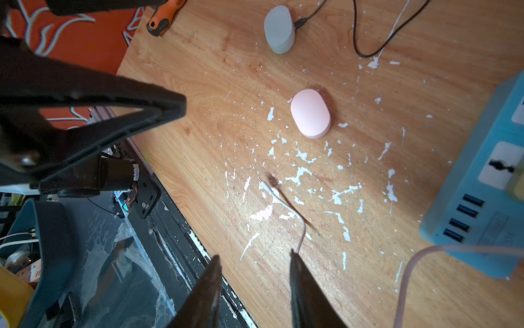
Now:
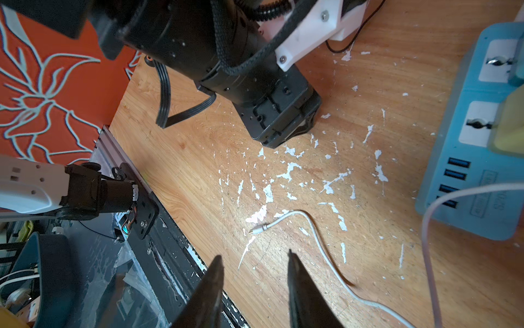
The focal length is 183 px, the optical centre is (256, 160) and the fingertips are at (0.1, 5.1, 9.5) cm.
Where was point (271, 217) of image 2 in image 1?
[276, 217]
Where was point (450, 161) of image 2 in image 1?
[465, 197]
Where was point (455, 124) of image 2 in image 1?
[478, 161]
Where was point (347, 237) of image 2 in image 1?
[350, 248]
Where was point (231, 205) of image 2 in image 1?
[236, 199]
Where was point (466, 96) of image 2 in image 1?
[494, 135]
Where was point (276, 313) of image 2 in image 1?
[274, 304]
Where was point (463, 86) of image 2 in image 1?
[494, 124]
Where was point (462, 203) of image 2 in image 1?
[468, 239]
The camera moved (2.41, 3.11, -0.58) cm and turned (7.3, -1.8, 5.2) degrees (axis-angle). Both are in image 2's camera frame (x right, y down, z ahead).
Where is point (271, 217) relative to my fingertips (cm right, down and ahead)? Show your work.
Match in image 1: (276, 217)
Lens distortion: small
Without the rotation = (276, 217) rotated by (-7.3, 1.8, -5.2) degrees = (289, 242)
Parallax in y = 242 - 217 = 25 px
Pixels from centre = 242 - 160 = 82 px
Depth = (focal length × move down - pixels from centre × move ahead) / parallax = (183 × 3.11 - 82 × (-0.58)) / 25 = (569.13 - (-47.56)) / 25 = 616.69 / 25 = 24.7 cm
Right of the camera ≈ 2.0 cm
Down from the camera ≈ 7.2 cm
From the fingertips = (right, down, depth) - fingertips = (2.0, 7.2, 24.7) - (0.1, 5.1, 9.5) = (1.9, 2.1, 15.2) cm
Between the fingers? no
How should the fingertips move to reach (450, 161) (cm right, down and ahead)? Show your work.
Match in image 1: (465, 197)
Lens distortion: small
Without the rotation = (465, 197) rotated by (-7.3, 1.8, -5.2) degrees = (489, 203)
Parallax in y = 203 - 161 = 42 px
Pixels from centre = 203 - 160 = 43 px
Depth = (focal length × move down - pixels from centre × move ahead) / parallax = (183 × 3.11 - 43 × (-0.58)) / 42 = (569.13 - (-24.94)) / 42 = 594.07 / 42 = 14.1 cm
Right of the camera = (x - centre x) × depth / focal length = (450 - 256) × 14.1 / 183 = 14.9 cm
Down from the camera = (y - centre y) × depth / focal length = (161 - 160) × 14.1 / 183 = 0.1 cm
From the fingertips = (right, down, depth) - fingertips = (14.9, 0.1, 14.1) - (0.1, 5.1, 9.5) = (14.8, -5.0, 4.6) cm
Between the fingers? no
